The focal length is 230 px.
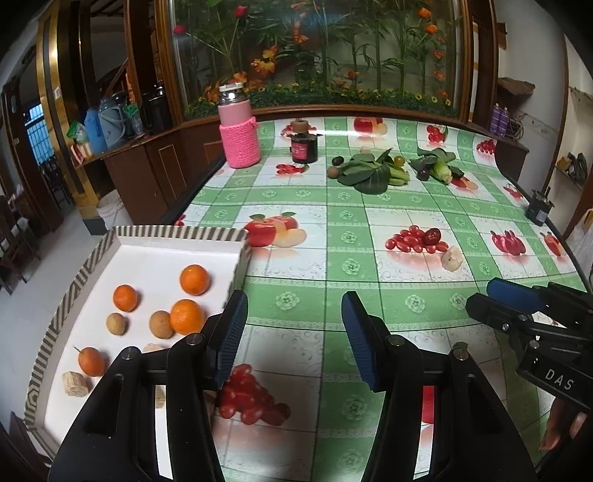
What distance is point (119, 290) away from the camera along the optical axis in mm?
196

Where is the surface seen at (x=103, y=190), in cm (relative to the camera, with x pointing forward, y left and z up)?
(142.6, 163.5, 44.9)

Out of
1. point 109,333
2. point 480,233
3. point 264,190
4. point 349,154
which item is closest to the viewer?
point 109,333

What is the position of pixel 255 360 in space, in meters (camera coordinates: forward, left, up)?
(0.181, 0.034, -0.105)

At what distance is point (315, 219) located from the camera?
0.322 m

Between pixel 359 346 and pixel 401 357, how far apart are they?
0.072ft

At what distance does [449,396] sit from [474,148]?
2.368 feet

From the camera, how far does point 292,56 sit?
0.935 meters

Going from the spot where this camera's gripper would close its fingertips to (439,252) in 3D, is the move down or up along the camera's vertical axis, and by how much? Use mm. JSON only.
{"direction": "up", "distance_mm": 22}

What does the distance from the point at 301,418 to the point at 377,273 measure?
0.171 m

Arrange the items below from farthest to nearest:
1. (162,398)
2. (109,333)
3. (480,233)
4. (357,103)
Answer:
(357,103)
(480,233)
(109,333)
(162,398)

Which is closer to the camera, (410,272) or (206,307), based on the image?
(206,307)

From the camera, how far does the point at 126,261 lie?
10.30 inches

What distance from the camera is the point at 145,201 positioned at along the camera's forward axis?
1332mm

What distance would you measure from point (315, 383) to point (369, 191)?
309 millimetres

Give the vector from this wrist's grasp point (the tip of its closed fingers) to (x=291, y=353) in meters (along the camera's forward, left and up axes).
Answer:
(0.054, 0.002, -0.063)

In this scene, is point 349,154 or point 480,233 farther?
point 349,154

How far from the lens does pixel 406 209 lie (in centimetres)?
32.9

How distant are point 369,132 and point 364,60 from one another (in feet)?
2.883

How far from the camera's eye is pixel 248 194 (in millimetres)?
391

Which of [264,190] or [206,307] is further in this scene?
[264,190]

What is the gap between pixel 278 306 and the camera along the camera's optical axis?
0.224 m

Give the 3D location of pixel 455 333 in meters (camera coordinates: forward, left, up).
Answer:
(0.176, -0.164, -0.092)

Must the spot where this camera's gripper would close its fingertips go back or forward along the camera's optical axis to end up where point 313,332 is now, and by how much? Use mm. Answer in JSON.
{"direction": "forward", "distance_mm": 69}

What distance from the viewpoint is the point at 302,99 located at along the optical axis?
43.96 inches

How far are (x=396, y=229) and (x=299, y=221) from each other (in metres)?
0.138

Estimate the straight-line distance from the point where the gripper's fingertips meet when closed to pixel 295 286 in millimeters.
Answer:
112
